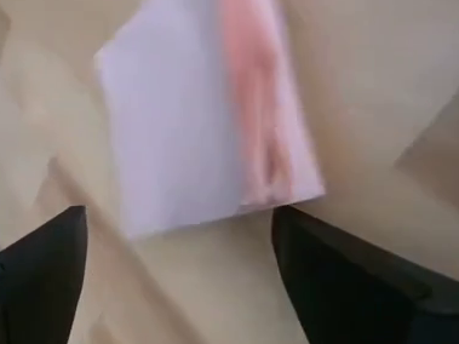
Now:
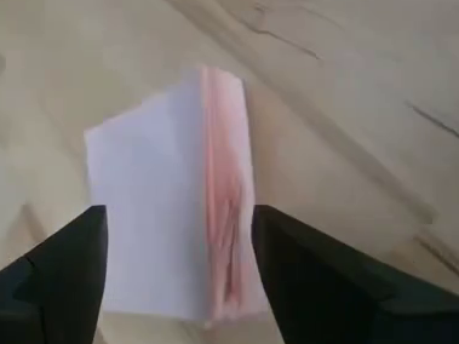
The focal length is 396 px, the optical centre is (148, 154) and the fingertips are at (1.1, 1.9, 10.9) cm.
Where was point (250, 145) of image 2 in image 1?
[280, 7]
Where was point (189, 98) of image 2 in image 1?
out of view
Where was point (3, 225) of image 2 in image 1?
[34, 186]
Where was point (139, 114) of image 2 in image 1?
[150, 12]
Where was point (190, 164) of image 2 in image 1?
[216, 47]
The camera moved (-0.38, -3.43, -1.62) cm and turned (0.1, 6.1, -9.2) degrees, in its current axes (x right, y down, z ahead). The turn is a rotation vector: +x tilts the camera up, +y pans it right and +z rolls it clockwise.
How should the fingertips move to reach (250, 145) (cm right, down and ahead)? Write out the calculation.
Same point in image 1: (280, 7)
Lens distortion: small
With the camera's turn undone = (280, 7) rotated by (-0.1, -6.1, 9.2) degrees = (255, 31)
Disparity in y = 31 - 145 = -114 px
Pixels from centre = 31 - 154 = -123 px
Depth = (focal length × move down - pixels from centre × move ahead) / disparity = (396 × (-3.43) - (-123) × (-1.62)) / (-114) = (-1358.28 - 199.26) / (-114) = -1557.54 / (-114) = 13.7 cm
Right of the camera = (x - centre x) × depth / focal length = (250 - 148) × 13.7 / 396 = 3.5 cm
Down from the camera = (y - centre y) × depth / focal length = (145 - 154) × 13.7 / 396 = -0.3 cm
Offset = (right, down, depth) - fingertips = (3.5, -0.3, 13.7) - (1.1, 1.9, 10.9) = (2.4, -2.2, 2.8) cm
Between the fingers? no
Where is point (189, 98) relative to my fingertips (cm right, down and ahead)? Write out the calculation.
Same point in image 1: out of view, so can't triangulate
Estimated depth ≈ 13.9 cm
Right of the camera = (x - centre x) × depth / focal length = (189 - 148) × 13.9 / 396 = 1.4 cm
Down from the camera = (y - centre y) × depth / focal length = (98 - 154) × 13.9 / 396 = -2.0 cm
Offset = (right, down, depth) - fingertips = (1.4, -2.0, 13.9) - (1.1, 1.9, 10.9) = (0.3, -3.9, 3.0) cm
Between the fingers? no
